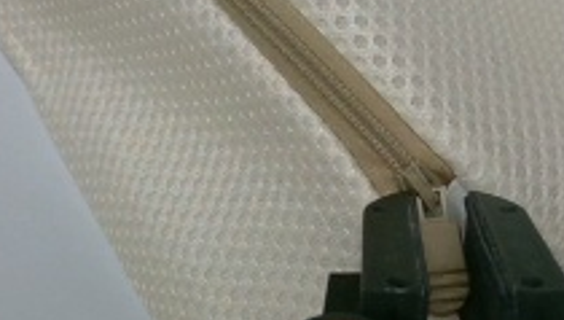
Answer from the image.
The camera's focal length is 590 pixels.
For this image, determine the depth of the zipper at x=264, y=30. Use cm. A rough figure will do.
Roughly 13 centimeters from the viewpoint.

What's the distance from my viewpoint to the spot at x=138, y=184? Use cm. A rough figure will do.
About 16 centimeters from the camera.

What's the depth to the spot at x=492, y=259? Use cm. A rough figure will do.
8 centimeters from the camera.

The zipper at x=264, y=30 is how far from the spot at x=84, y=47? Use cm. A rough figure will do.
approx 7 centimeters

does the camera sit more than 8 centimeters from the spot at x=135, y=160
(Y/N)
Y

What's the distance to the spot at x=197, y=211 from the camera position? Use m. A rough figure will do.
That's 0.15 meters.

